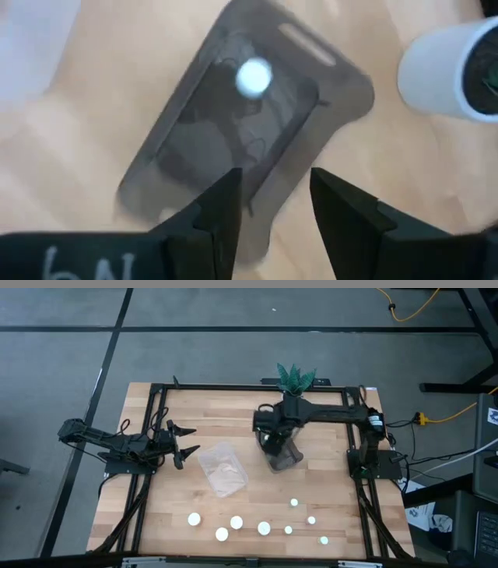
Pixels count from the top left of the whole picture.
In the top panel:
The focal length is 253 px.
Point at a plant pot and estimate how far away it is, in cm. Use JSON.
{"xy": [447, 66], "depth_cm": 24.9}
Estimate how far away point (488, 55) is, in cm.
24.2
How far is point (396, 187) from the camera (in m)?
0.34
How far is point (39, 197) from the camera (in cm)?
26.7
